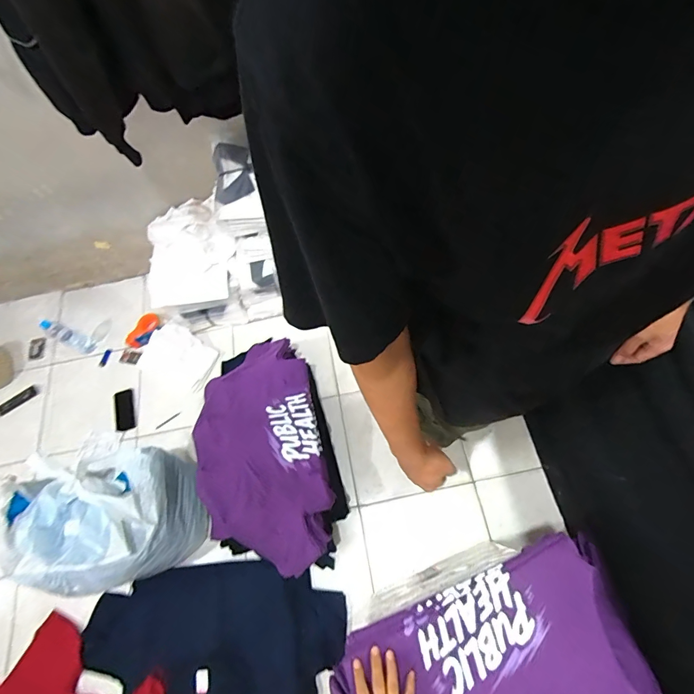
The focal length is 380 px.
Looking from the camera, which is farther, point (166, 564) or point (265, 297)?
point (265, 297)

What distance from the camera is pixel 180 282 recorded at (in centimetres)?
135.8

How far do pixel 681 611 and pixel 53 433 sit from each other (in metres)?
1.887

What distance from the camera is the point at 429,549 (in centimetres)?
120.4

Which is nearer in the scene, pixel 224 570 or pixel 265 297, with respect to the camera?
pixel 224 570

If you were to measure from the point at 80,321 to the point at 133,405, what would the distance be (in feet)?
1.292

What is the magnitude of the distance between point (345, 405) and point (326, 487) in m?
0.320

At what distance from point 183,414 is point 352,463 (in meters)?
0.654

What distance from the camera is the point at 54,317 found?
1.642 meters

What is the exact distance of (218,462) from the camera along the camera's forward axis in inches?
43.12

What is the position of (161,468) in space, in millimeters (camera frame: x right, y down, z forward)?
(-512, 336, 1070)

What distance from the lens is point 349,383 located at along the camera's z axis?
4.623 feet

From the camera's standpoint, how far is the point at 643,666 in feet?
2.301

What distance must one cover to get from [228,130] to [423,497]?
1.303 metres

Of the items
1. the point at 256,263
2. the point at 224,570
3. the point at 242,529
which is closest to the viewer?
the point at 242,529

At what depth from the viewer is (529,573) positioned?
2.495ft

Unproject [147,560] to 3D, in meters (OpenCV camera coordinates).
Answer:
(-0.533, 0.574, 1.038)

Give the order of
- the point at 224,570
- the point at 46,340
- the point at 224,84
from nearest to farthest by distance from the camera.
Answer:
1. the point at 224,84
2. the point at 224,570
3. the point at 46,340

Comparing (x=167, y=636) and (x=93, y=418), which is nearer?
(x=167, y=636)

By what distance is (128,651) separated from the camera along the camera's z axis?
1110 mm

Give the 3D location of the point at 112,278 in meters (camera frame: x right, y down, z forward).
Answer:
(-0.982, -0.286, 1.638)

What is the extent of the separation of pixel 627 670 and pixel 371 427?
841mm

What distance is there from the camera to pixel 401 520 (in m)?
1.248
